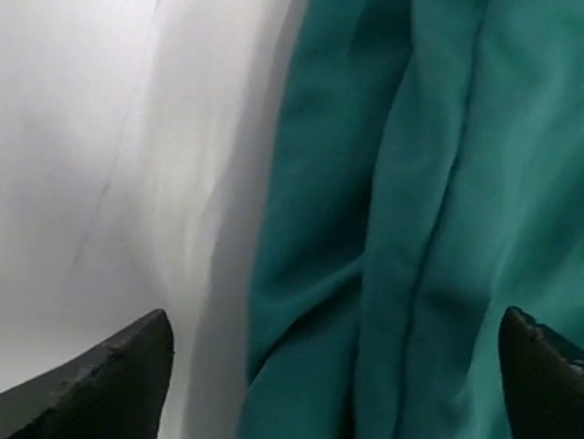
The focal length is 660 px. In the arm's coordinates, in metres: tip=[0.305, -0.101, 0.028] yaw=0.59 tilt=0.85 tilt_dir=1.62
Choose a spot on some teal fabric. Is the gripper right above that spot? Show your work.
Teal fabric: at (583, 96)
Where the gripper would land: (342, 320)
Gap right in the image ≈ 0.045 m
Gap up in the image ≈ 0.049 m
Image right, in the arm's axes = (cos(yaw), sin(yaw)) = (cos(0.59), sin(0.59)) = (0.831, 0.556)
Image up, in the arm's axes = (-sin(yaw), cos(yaw)) = (-0.556, 0.831)
Move = gap right × image right + gap up × image up = 0.045 × (0.831, 0.556) + 0.049 × (-0.556, 0.831) = (0.010, 0.066) m
New position = tip + move = (0.305, -0.101) + (0.010, 0.066) = (0.315, -0.035) m
Distance to move = √(0.010² + 0.066²) = 0.067 m
Lined up (within 0.02 m)? 0.067 ≥ 0.02, so no
